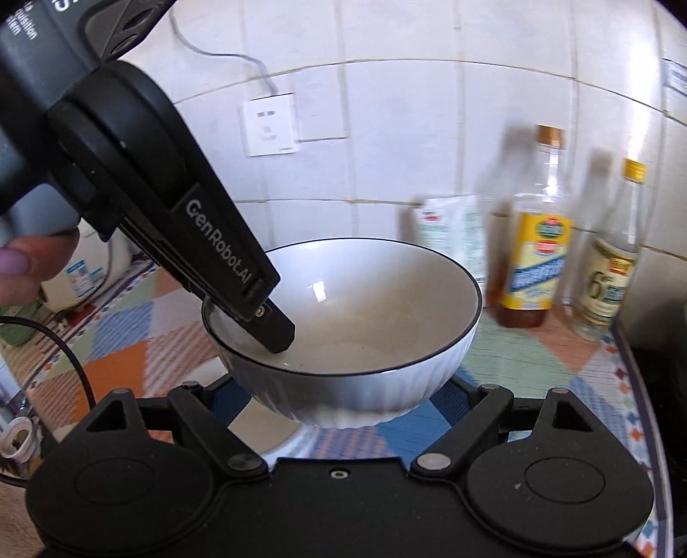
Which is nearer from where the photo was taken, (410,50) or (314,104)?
(410,50)

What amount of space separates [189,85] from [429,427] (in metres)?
0.60

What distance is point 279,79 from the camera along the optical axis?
365 mm

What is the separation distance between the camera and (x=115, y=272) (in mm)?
545

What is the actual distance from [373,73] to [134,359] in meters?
0.50

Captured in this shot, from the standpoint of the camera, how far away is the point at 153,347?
1.277 feet

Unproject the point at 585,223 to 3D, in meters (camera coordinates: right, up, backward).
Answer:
(0.331, 0.094, -0.321)

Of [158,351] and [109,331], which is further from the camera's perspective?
[109,331]

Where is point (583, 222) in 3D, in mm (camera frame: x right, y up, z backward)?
(328, 96, -321)

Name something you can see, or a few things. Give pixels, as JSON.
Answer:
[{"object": "cable", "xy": [256, 61]}, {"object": "bowl", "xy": [357, 326]}]

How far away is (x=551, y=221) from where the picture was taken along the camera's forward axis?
283 millimetres

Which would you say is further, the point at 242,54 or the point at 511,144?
the point at 242,54

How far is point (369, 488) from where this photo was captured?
0.05 meters

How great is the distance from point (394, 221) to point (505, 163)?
0.18 m

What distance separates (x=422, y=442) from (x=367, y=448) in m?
0.05

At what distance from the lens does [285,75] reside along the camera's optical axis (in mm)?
359

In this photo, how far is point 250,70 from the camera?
0.37 metres

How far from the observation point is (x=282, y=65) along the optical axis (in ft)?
1.15
